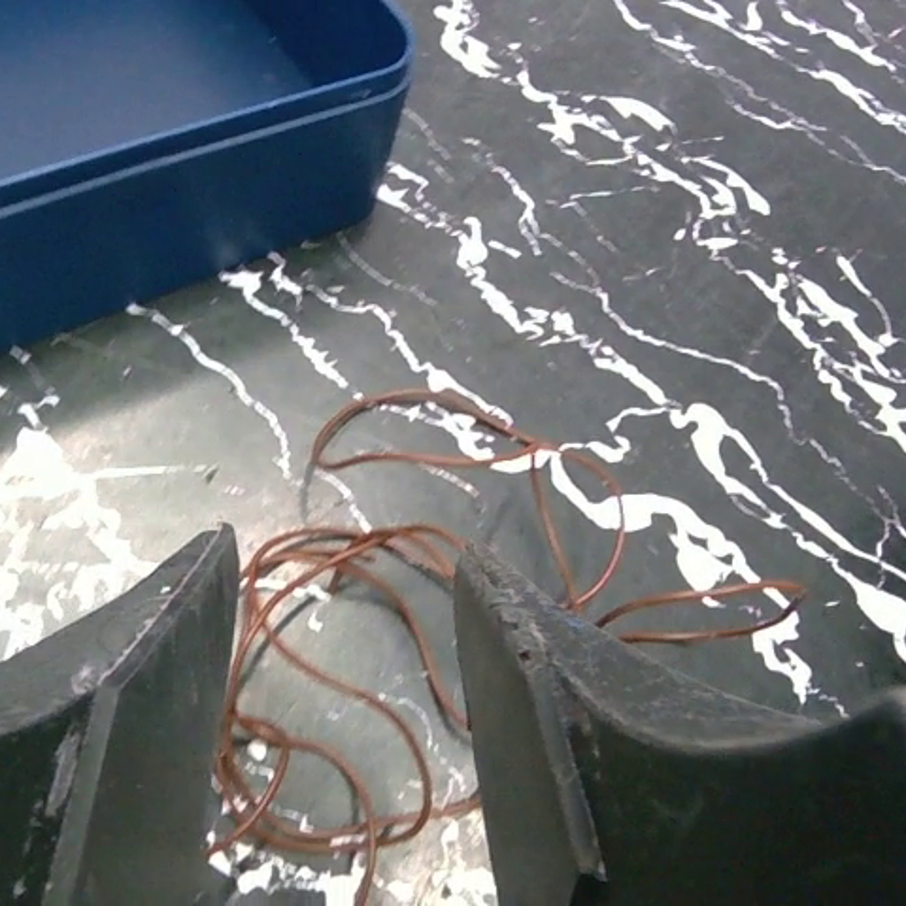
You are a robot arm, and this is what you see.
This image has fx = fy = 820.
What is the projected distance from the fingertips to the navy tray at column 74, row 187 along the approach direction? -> 9.7 cm more.
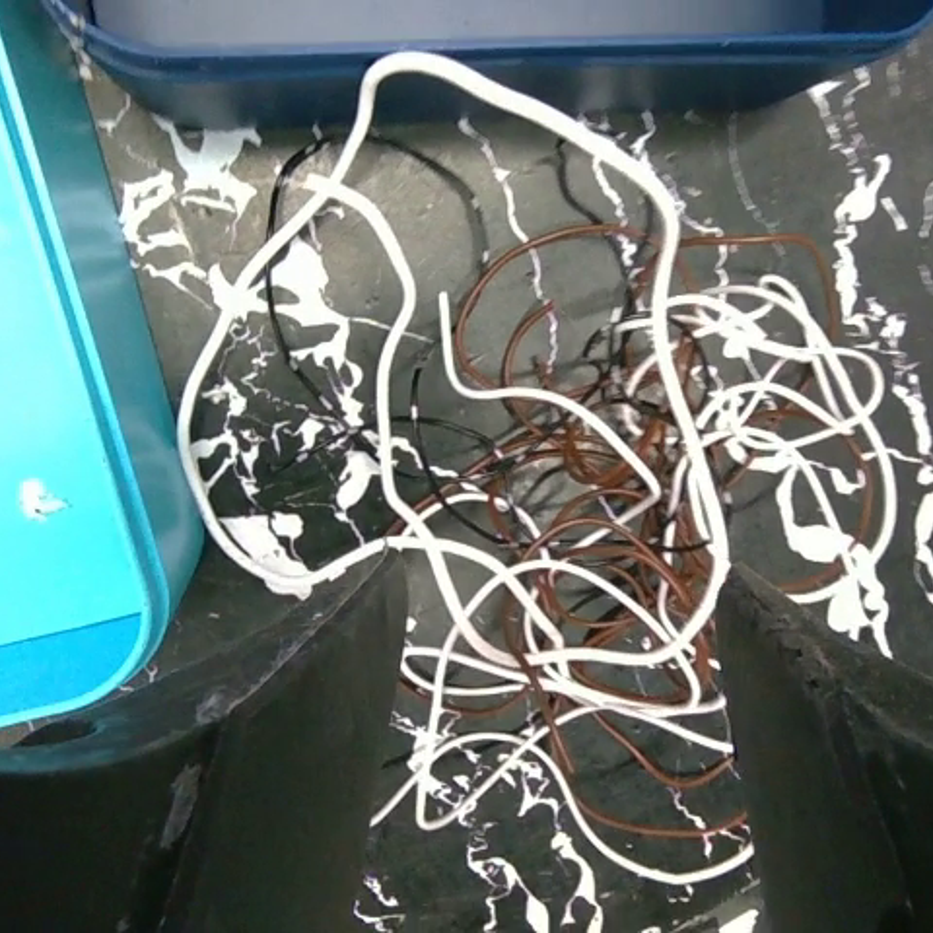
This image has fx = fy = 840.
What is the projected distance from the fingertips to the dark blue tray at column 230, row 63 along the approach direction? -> 7.0 cm more.
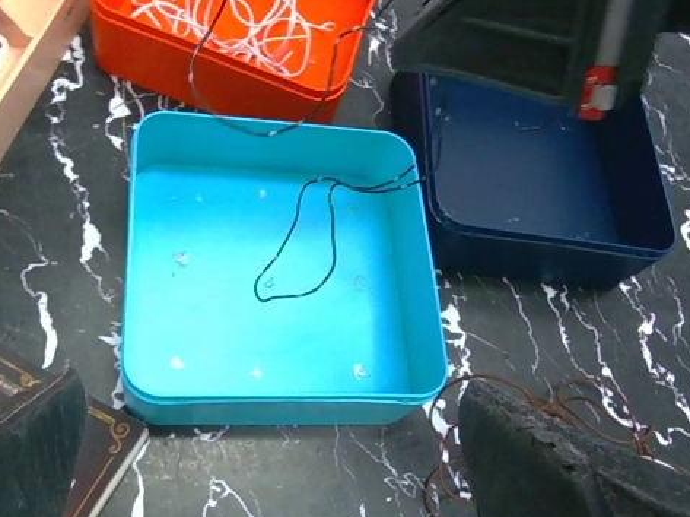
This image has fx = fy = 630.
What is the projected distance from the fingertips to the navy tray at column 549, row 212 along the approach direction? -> 29.1 cm more.
